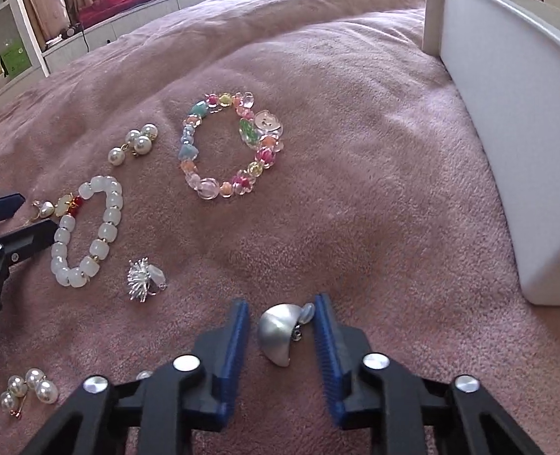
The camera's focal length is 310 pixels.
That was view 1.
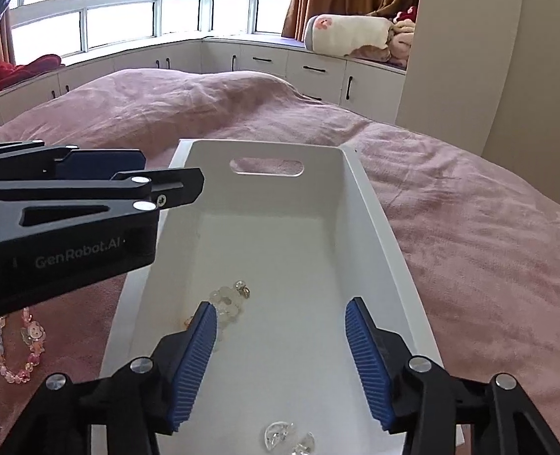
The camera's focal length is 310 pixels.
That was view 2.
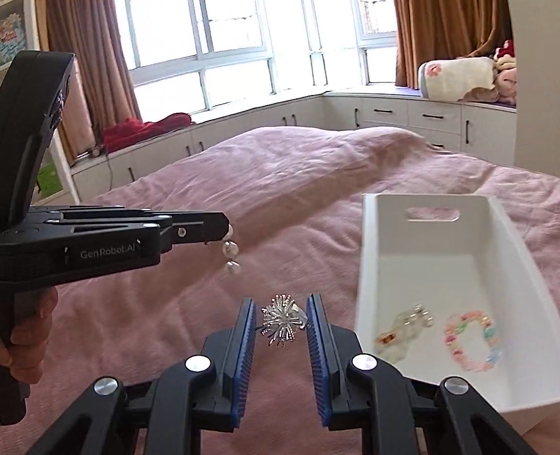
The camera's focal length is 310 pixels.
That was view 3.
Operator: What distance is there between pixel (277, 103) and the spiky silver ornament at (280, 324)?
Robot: About 196.9 cm.
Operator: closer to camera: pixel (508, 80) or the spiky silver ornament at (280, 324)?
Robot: The spiky silver ornament at (280, 324).
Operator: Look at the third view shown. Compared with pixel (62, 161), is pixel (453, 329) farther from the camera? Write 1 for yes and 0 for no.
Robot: 0
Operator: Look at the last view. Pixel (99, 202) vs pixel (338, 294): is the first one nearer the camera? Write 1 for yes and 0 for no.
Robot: 0
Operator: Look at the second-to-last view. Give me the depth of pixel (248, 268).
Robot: About 30.6 cm.
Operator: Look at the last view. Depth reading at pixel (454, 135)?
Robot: About 143.4 cm.
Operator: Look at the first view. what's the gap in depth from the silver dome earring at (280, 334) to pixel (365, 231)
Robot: About 2.3 cm.
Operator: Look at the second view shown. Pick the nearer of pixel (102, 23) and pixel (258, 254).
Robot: Pixel (258, 254).
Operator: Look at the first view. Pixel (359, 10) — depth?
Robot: About 35.1 cm.
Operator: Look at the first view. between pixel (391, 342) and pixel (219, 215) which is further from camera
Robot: Pixel (219, 215).
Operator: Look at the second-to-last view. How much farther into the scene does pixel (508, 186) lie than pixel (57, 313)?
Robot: About 25.9 cm.
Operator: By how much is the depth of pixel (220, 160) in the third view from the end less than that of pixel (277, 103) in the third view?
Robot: 173.2 cm.
